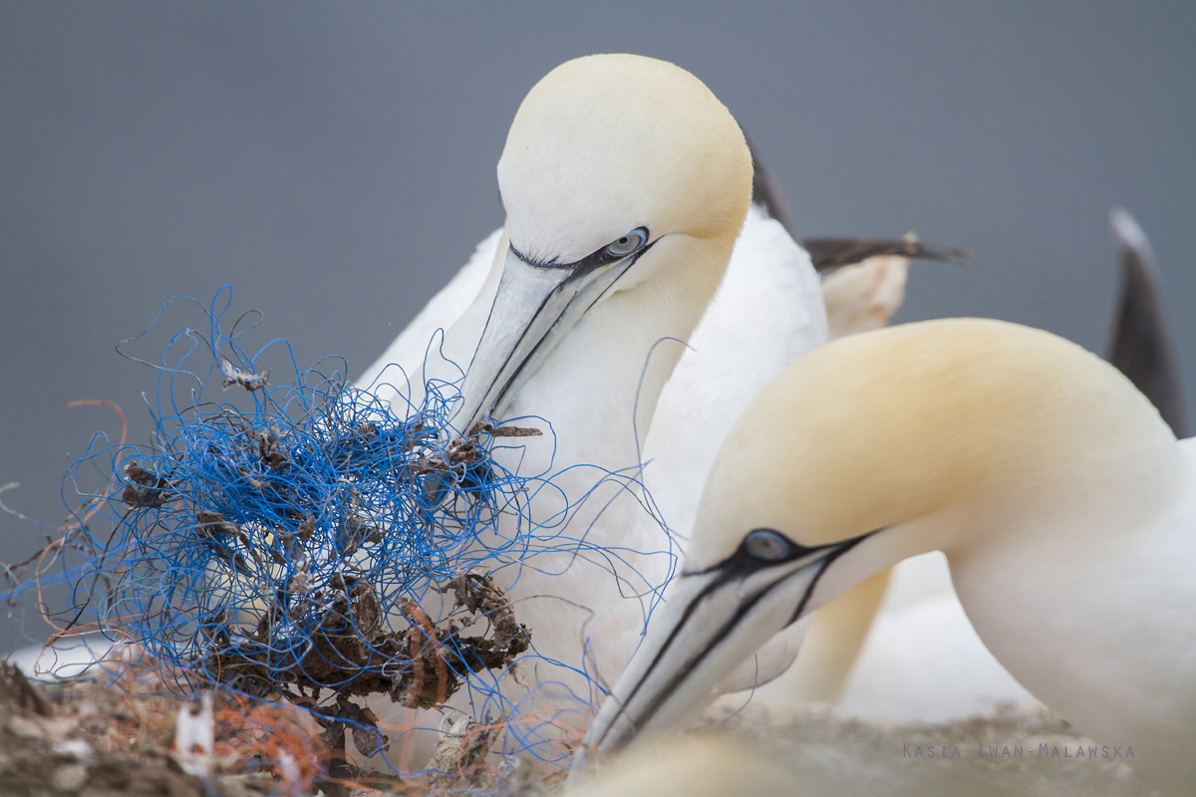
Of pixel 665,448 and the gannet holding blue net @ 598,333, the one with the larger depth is pixel 665,448.
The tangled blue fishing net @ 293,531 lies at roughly 470 mm from the camera.
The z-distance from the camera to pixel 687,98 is 487 mm.
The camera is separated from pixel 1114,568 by 434 mm.
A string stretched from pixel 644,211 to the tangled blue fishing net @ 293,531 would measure 173 mm.
